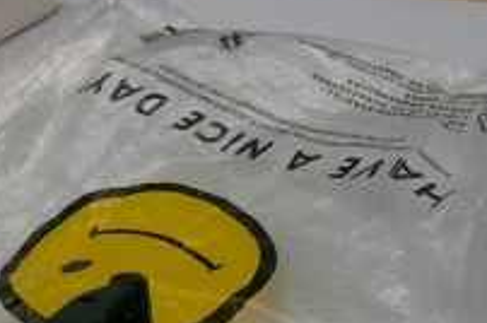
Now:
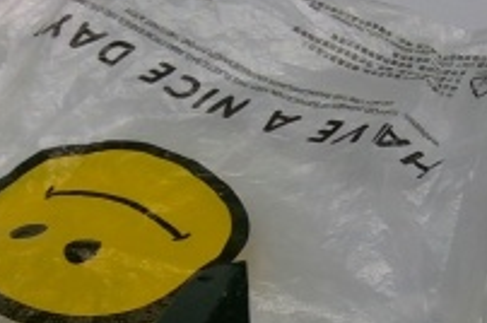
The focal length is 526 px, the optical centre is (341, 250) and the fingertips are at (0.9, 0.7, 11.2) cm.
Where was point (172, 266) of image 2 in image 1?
[207, 294]
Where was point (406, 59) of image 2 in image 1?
[417, 99]
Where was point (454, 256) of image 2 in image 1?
[467, 277]
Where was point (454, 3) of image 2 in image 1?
[461, 46]
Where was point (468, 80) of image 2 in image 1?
[476, 116]
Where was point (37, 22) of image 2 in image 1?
[80, 81]
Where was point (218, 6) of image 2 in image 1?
[242, 58]
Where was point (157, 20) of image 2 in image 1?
[188, 73]
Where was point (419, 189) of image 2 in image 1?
[433, 217]
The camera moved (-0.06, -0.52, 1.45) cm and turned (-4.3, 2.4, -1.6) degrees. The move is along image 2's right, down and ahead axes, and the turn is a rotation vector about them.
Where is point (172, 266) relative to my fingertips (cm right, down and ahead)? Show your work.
In image 1: (207, 294)
Lens distortion: small
Without the rotation = (207, 294) rotated by (4.3, -2.4, 1.6) degrees = (183, 251)
Shift in y = 251 - 266 = -15 px
Pixels from centre = 251 - 250 = 1 px
Depth = (focal length · move down - pixels from centre · move ahead) / shift = (526 · (-0.52) - 1 · 1.45) / (-15) = (-273.52 - 1.45) / (-15) = -274.97 / (-15) = 18.3 cm
Right of the camera = (x - centre x) · depth / focal length = (172 - 341) · 18.3 / 526 = -5.9 cm
Down from the camera = (y - centre y) · depth / focal length = (266 - 250) · 18.3 / 526 = 0.6 cm
Offset = (right, down, depth) - fingertips = (-5.9, 0.6, 18.3) - (0.9, 0.7, 11.2) = (-6.8, -0.1, 7.1) cm
Between the fingers? no
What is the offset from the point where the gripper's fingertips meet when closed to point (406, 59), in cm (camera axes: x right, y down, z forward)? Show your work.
In image 1: (417, 99)
Lens distortion: small
Without the rotation = (417, 99) rotated by (4.3, -2.4, 1.6) degrees = (401, 58)
Shift in x = 401 - 406 = -5 px, too small to triangulate
Depth ≈ 24.5 cm
Right of the camera = (x - centre x) · depth / focal length = (406 - 341) · 24.5 / 526 = 3.0 cm
Down from the camera = (y - centre y) · depth / focal length = (59 - 250) · 24.5 / 526 = -8.9 cm
Offset = (right, down, depth) - fingertips = (3.0, -8.9, 24.5) - (0.9, 0.7, 11.2) = (2.1, -9.6, 13.3) cm
Between the fingers? no
